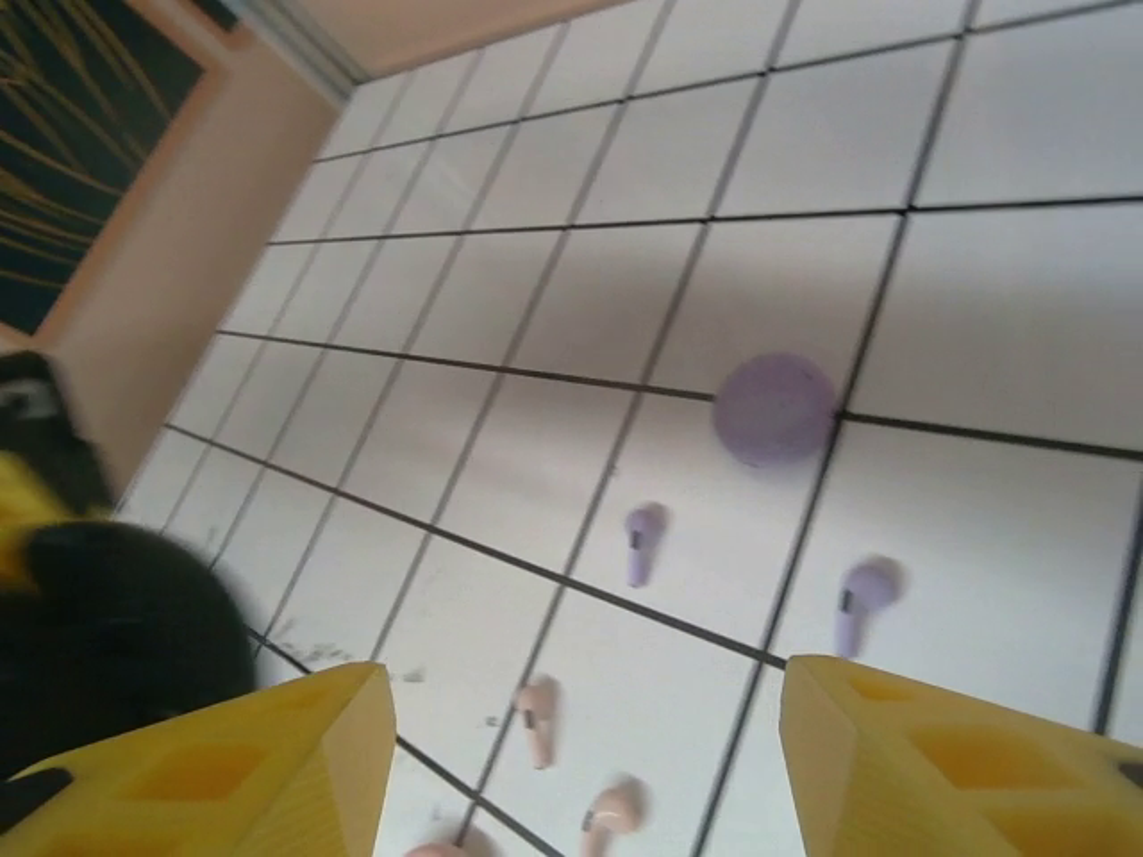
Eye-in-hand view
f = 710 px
(1) Trimming the picture strip by strip from its bottom, does the lilac earbuds at (640, 541) survive longer than the pink earbuds at (536, 704)?
Solution: yes
(2) Treated as a south-up map, would the lilac earbuds at (640, 541) lie to the south of the pink earbuds at (536, 704)?
Solution: yes
